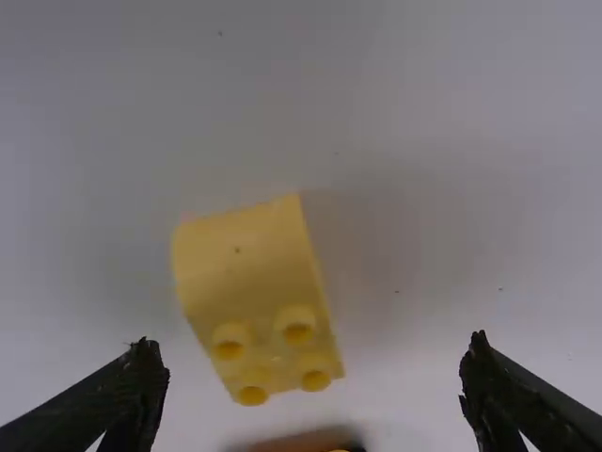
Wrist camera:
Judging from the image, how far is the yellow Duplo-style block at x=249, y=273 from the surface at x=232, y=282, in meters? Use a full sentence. The surface at x=232, y=282 lies at a distance from the yellow Duplo-style block at x=249, y=273 of about 0.004m.
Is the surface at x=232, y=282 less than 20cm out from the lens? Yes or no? yes
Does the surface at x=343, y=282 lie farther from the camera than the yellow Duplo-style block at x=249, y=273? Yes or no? yes
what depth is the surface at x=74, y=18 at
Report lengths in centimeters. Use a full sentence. Looking through the camera, the surface at x=74, y=18 is about 7.1cm away.
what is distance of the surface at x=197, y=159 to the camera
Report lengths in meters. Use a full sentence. Relative to the camera, the surface at x=197, y=159 sits at a depth of 0.087m.
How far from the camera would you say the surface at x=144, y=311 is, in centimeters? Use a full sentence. The distance from the camera to the surface at x=144, y=311 is 10.8cm.
